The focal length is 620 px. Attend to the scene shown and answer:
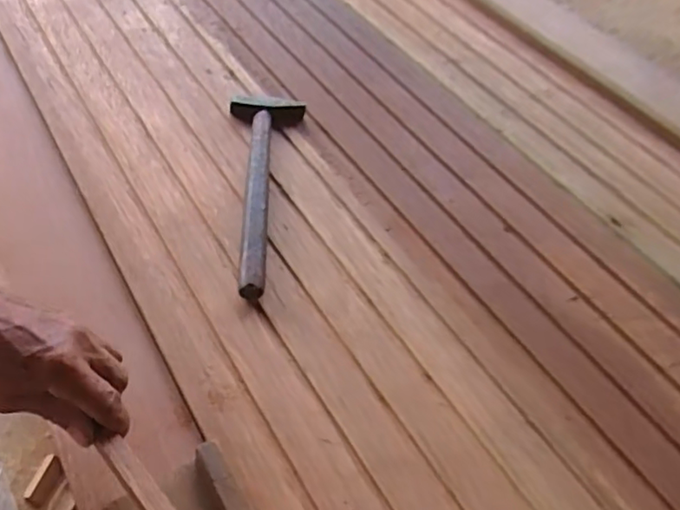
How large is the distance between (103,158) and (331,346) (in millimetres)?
331

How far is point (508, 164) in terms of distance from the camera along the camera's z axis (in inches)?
29.75

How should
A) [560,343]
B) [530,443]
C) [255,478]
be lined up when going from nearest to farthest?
[255,478] → [530,443] → [560,343]

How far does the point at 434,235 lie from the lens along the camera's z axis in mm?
659

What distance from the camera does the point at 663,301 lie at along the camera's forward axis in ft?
2.164

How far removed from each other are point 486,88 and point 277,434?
54.9 cm

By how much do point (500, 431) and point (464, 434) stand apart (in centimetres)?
3.3

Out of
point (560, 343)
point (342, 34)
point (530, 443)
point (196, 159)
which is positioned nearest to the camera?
point (530, 443)

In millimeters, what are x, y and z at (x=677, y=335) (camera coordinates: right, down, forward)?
(309, 74, 634)

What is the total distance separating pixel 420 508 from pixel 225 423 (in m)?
0.160

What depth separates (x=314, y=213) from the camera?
2.183 ft

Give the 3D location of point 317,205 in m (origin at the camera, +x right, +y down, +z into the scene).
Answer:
(-0.026, -0.053, 0.672)

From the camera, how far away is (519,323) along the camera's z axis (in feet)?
2.009

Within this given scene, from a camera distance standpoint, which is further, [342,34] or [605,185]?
[342,34]

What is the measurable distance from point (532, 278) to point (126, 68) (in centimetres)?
54.8

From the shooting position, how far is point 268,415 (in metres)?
0.507

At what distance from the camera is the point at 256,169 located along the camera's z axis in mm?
661

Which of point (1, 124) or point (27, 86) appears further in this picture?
point (27, 86)

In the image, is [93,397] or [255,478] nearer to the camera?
[93,397]

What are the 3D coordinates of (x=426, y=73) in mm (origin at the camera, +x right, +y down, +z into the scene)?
(112, -244, 851)

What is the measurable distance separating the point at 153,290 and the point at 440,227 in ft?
0.995

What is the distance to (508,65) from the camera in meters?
0.872

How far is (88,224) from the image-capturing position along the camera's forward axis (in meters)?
0.581
